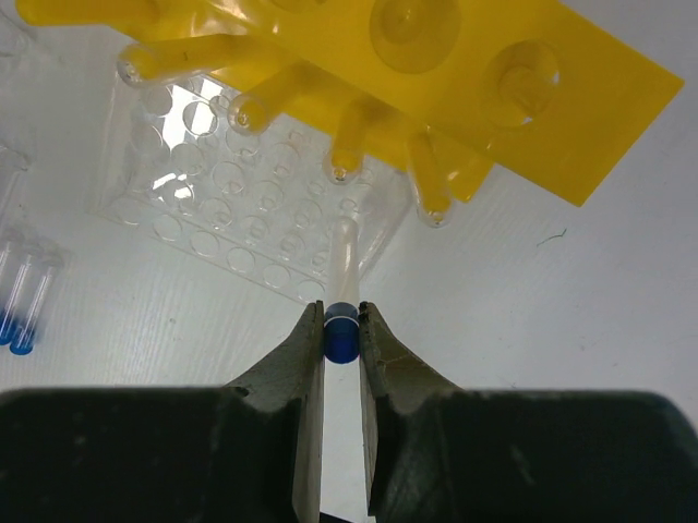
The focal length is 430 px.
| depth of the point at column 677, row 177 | 209 mm. |
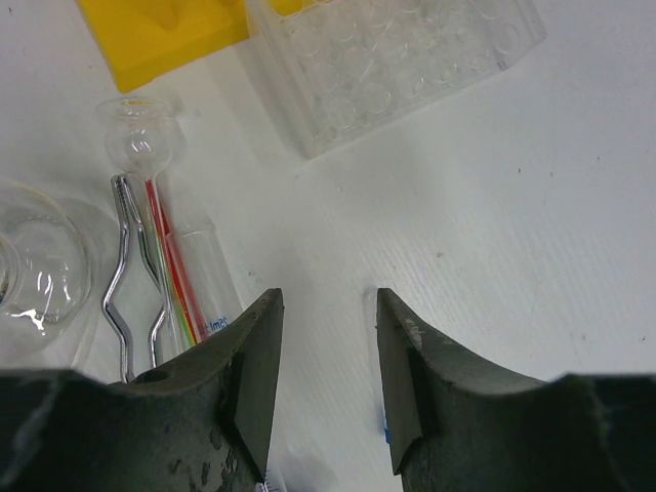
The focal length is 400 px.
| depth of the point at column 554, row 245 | 238 mm. |
